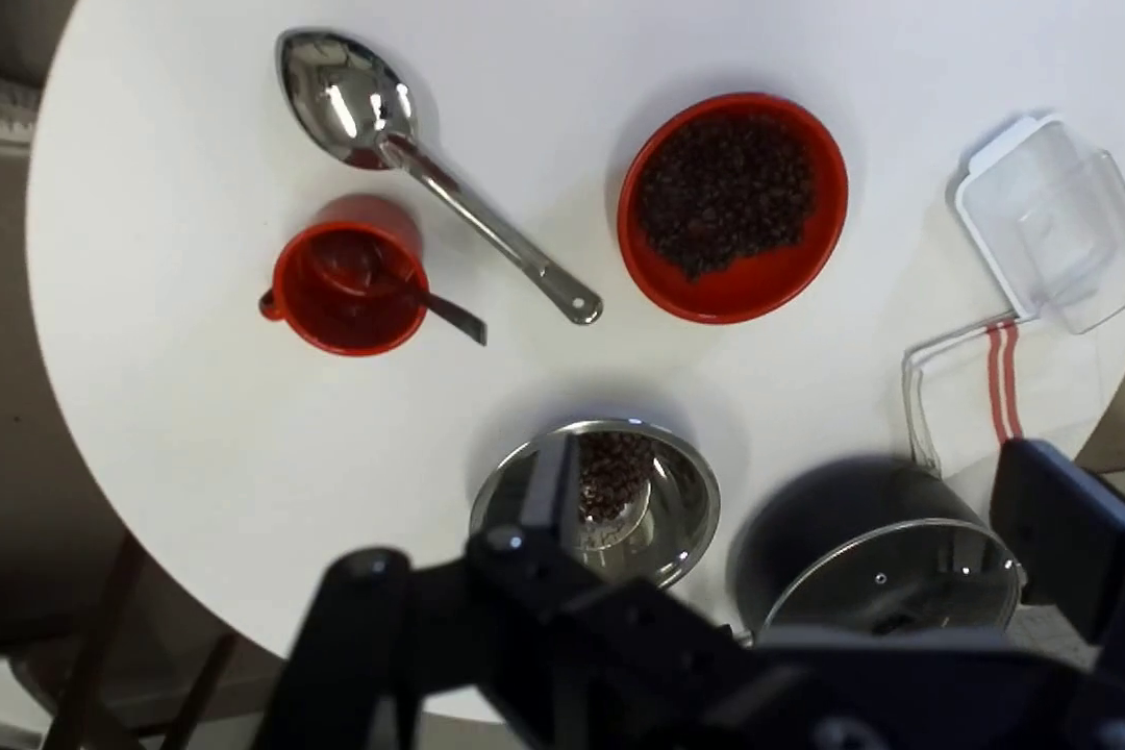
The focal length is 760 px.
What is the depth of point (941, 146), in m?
0.573
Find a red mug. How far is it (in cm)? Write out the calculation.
Position in the image: (349, 269)
Opposite edges: (317, 346), (398, 206)
Span in pixels = sqrt((398 - 317)^2 + (346 - 206)^2) = 162 px
Actual span ≈ 10.8 cm
Depth = focal length * actual span / span in pixels = 760 * 10.8 / 162 = 50.7 cm
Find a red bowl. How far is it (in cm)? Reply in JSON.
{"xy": [733, 295], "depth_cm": 57.2}
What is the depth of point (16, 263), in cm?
115.6
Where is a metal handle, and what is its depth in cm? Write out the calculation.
Position in the image: (567, 290)
Opposite edges: (382, 134), (596, 318)
Span in pixels = sqrt((596 - 382)^2 + (318 - 134)^2) = 282 px
Actual span ≈ 19.6 cm
Depth = focal length * actual span / span in pixels = 760 * 19.6 / 282 = 52.8 cm
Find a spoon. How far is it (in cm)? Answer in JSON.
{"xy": [349, 97], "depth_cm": 48.0}
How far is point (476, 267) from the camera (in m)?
0.557
